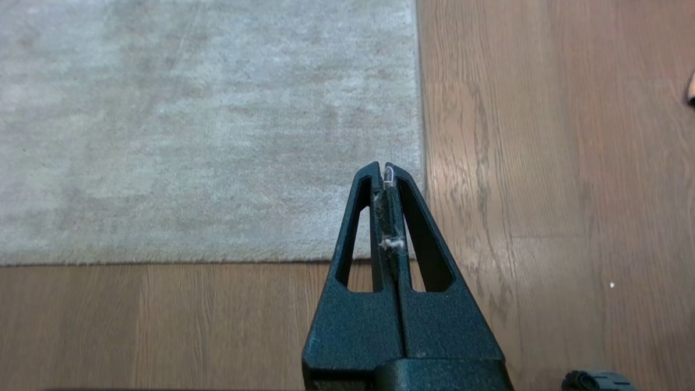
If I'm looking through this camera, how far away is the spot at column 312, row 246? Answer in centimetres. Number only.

64.1

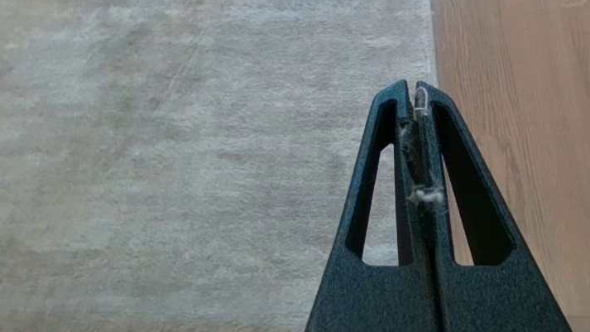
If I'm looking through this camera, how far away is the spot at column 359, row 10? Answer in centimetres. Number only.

104.8

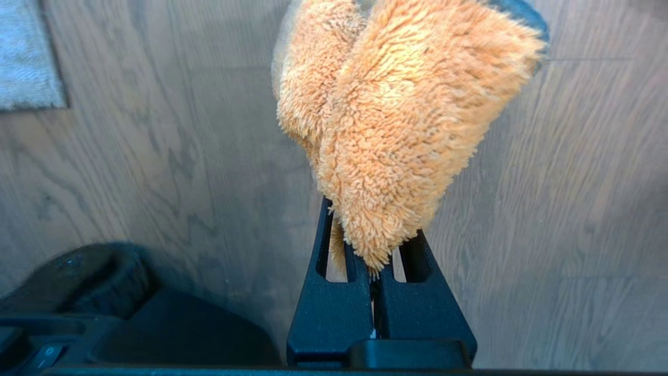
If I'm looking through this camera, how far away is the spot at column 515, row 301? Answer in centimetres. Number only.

52.9

